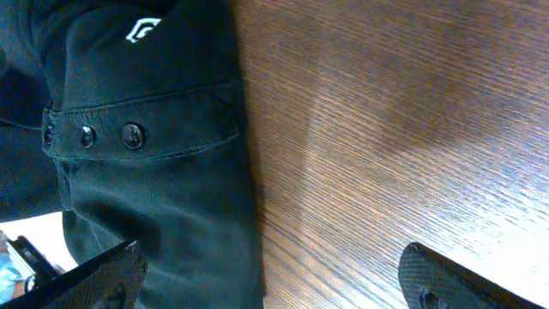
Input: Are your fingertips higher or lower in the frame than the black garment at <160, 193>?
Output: lower
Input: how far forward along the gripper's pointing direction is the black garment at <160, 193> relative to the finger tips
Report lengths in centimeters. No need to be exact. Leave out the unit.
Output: 5
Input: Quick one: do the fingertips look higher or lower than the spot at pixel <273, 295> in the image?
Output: higher
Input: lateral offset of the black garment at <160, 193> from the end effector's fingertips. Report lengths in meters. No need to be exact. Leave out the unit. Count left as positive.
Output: +0.06
